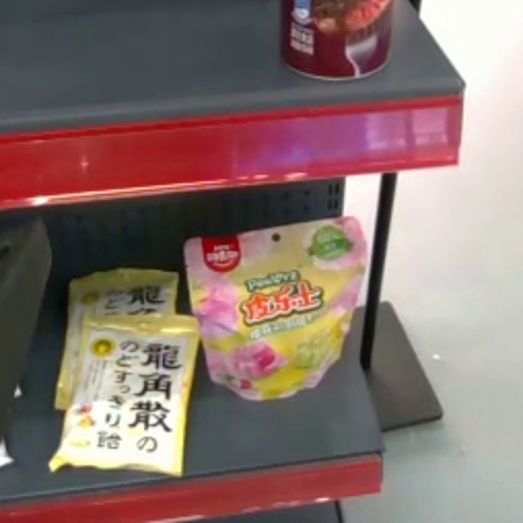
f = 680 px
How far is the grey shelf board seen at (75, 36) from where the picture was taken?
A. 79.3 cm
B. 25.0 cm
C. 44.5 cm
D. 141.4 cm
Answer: C. 44.5 cm
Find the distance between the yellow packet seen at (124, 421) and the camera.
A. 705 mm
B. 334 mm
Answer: A. 705 mm
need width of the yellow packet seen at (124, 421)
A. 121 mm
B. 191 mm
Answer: A. 121 mm
